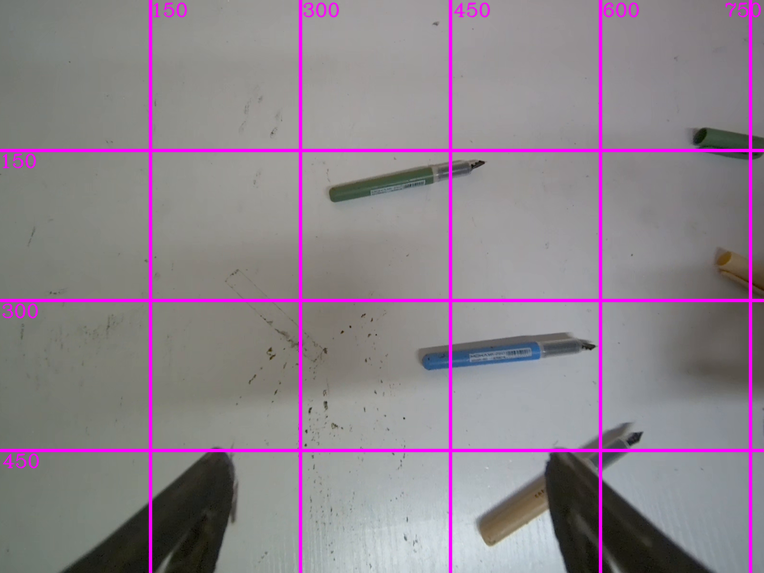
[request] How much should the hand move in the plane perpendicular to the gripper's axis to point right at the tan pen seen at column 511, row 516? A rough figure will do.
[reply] Right 76 mm, then down 121 mm.
